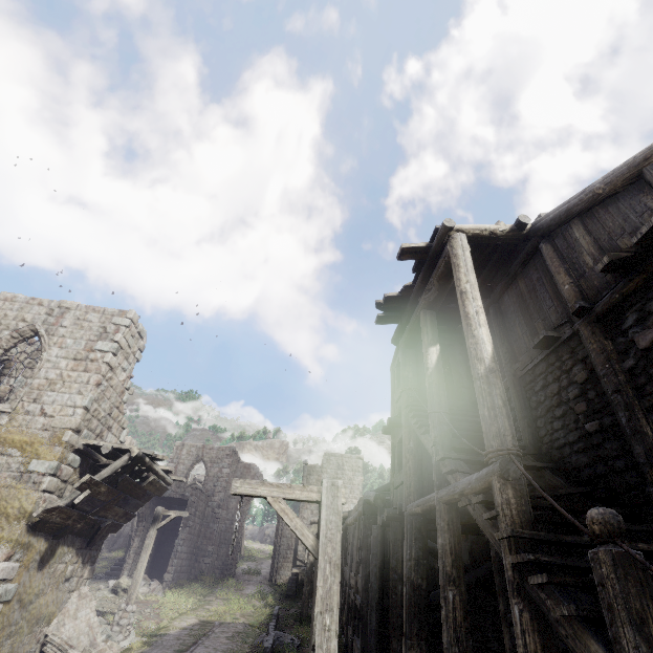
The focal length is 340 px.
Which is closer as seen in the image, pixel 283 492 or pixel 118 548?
pixel 283 492

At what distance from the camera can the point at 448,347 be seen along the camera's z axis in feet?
38.3

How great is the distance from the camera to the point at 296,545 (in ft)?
84.6

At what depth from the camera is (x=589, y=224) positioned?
659 cm

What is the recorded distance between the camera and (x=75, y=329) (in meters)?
12.6

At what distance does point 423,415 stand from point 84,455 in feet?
37.2

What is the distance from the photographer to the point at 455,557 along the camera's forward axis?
5976 mm

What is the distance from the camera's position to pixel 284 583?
25.7m

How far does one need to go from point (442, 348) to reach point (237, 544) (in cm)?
2814

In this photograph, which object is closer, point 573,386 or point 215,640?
point 573,386

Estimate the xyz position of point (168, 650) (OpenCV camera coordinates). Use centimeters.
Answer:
(-600, 1229, 1273)

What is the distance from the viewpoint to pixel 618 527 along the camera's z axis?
3.01 metres

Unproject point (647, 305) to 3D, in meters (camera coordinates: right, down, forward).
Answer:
(4.96, -0.32, 5.22)

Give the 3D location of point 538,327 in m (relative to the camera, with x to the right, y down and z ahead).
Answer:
(4.88, 0.03, 7.76)

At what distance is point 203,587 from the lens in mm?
24782

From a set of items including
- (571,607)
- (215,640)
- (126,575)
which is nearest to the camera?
(571,607)

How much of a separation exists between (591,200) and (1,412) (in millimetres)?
16688

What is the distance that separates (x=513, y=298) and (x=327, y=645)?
328 inches

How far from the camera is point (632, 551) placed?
9.25 ft

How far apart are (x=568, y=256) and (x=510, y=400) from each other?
3.69 metres

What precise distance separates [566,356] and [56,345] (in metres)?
15.6

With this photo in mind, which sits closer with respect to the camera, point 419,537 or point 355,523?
point 419,537

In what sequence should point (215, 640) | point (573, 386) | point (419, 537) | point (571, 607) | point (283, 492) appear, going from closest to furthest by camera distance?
point (571, 607) → point (283, 492) → point (573, 386) → point (419, 537) → point (215, 640)
